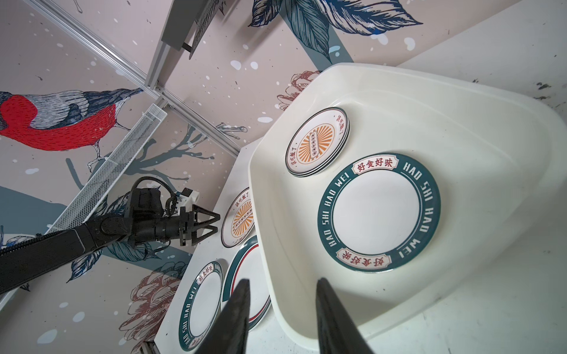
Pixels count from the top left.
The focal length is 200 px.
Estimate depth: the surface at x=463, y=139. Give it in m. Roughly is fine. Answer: 0.26
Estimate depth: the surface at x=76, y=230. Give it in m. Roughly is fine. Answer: 0.40
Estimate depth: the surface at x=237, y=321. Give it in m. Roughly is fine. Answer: 0.07
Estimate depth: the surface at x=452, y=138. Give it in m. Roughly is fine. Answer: 0.27
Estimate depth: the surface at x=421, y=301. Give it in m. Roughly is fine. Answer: 0.15
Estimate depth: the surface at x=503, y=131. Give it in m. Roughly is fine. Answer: 0.20
